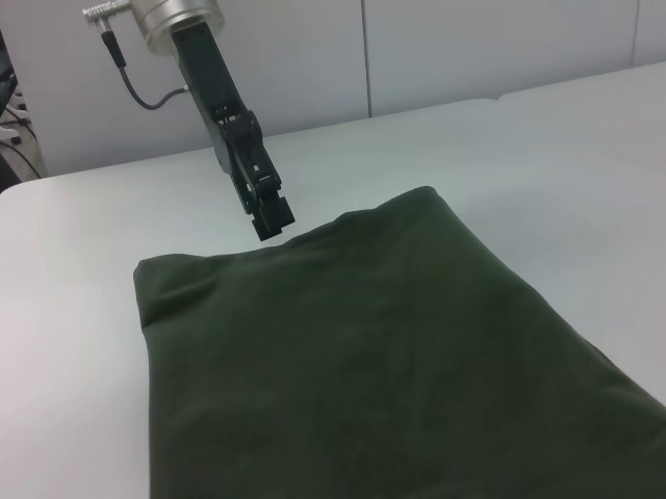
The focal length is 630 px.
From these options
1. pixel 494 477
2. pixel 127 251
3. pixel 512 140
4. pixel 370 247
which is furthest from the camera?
pixel 512 140

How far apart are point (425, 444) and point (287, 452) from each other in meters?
0.065

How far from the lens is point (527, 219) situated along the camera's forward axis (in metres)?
0.504

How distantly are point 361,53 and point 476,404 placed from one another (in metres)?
0.561

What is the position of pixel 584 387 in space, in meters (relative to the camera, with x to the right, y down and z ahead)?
(0.126, 0.070, 0.326)

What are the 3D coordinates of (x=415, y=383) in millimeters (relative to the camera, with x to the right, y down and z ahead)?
(41, 71, 341)

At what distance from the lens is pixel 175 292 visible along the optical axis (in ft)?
1.429

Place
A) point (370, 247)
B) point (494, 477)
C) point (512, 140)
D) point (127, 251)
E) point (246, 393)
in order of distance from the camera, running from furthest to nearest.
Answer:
point (512, 140) → point (127, 251) → point (370, 247) → point (246, 393) → point (494, 477)

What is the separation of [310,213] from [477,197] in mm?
147

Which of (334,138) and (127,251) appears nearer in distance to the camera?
(127,251)

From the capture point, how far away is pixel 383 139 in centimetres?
71.4

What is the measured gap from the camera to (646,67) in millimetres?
865

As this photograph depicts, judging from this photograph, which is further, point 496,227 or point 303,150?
point 303,150

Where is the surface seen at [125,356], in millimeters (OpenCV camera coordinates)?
(-134, 66, 397)

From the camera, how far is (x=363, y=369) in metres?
0.354

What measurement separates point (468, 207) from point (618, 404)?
25.3 cm

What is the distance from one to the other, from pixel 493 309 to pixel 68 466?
0.254 m

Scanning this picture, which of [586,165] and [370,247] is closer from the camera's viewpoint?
[370,247]

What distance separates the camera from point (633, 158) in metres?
0.593

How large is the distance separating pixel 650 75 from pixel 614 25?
3.33 inches

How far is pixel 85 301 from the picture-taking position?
1.504ft

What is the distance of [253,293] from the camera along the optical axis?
0.425 meters

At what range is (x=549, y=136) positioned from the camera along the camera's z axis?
2.189ft
